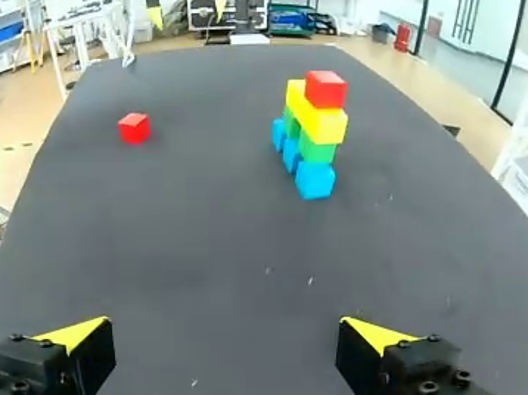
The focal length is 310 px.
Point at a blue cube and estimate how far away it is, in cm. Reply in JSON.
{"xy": [313, 176], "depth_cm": 30.7}
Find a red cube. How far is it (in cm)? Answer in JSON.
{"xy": [326, 92], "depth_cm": 26.7}
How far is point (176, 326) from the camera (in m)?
0.222
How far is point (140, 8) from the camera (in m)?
3.102
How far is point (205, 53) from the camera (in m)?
0.663
